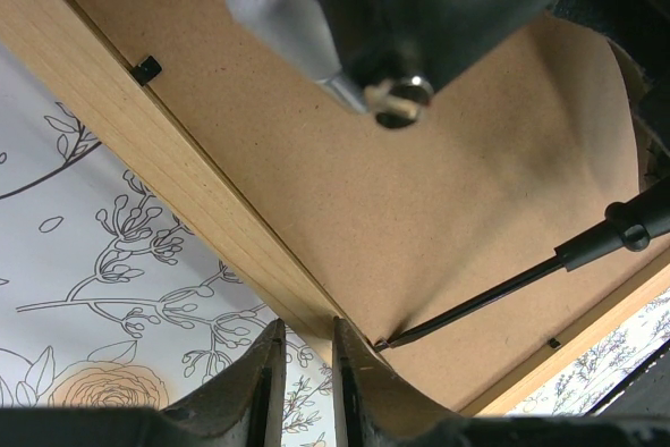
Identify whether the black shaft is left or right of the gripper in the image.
right

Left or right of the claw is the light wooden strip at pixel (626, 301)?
right

